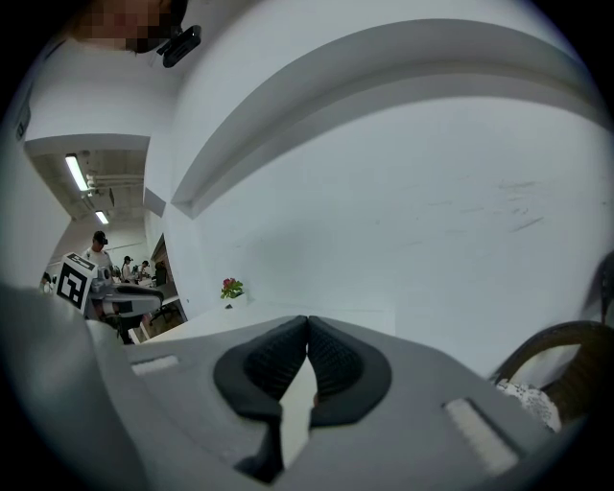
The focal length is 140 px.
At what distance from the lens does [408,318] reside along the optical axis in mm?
353

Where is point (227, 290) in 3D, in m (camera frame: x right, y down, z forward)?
(-0.370, 0.209, 0.594)

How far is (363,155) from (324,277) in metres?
0.387

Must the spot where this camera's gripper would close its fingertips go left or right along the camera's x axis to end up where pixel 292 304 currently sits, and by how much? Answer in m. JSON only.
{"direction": "left", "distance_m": 0.061}

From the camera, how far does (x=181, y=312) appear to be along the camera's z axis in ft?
6.103

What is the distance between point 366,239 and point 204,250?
105.3 cm

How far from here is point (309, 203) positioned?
455 mm

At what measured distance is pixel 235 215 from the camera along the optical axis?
65.7 cm

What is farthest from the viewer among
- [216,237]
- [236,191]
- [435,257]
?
[216,237]

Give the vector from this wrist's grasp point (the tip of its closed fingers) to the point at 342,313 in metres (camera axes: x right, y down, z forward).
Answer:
(0.117, 0.171, 0.331)

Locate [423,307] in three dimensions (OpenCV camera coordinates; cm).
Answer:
(32.5, 17.9, 32.8)

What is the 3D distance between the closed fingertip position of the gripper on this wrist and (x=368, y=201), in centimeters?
35.3

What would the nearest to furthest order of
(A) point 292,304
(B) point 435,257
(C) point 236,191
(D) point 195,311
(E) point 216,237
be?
(B) point 435,257 → (A) point 292,304 → (C) point 236,191 → (E) point 216,237 → (D) point 195,311

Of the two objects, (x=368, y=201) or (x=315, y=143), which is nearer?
(x=368, y=201)

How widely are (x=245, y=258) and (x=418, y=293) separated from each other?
0.701 meters

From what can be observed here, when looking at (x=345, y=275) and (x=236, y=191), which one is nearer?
(x=345, y=275)

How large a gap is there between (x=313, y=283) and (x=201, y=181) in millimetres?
887

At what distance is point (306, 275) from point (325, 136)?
1.528 ft

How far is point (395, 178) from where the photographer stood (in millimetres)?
323

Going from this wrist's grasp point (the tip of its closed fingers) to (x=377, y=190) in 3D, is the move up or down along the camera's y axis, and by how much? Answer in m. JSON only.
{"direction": "up", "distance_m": 0.197}

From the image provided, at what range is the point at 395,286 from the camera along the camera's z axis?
363 millimetres

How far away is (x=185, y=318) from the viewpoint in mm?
1877

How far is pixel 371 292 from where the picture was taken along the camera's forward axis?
400 millimetres

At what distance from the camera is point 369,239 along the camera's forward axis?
38.2 centimetres

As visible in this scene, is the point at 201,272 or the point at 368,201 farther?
the point at 201,272

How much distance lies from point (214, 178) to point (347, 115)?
2.515 feet

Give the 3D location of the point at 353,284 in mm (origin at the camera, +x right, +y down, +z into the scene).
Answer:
(136, 123, 424)
